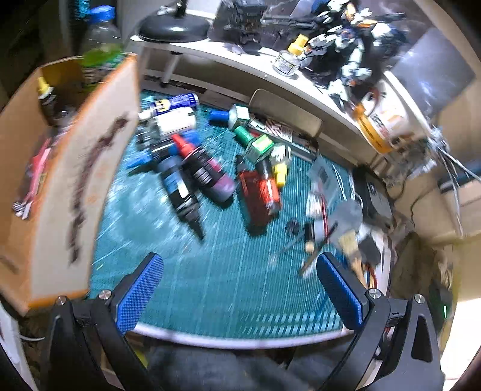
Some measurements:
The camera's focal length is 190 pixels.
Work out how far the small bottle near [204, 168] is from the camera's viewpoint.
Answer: The depth is 27.1 cm.
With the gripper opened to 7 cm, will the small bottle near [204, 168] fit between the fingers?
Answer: yes
